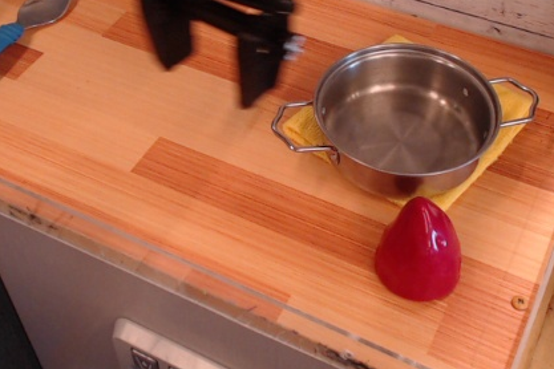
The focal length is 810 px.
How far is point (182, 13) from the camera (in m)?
0.44
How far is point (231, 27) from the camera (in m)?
0.40
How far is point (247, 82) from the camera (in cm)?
40.1
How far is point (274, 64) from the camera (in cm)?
41.7
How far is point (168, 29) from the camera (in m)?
0.43
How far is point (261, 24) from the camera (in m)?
0.38
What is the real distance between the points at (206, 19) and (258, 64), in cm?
4.1
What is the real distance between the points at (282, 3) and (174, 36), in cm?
8.9
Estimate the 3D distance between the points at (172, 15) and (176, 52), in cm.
2.1
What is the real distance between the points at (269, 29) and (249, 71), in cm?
2.4
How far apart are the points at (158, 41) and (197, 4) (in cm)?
3.7
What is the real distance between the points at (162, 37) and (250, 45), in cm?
6.8
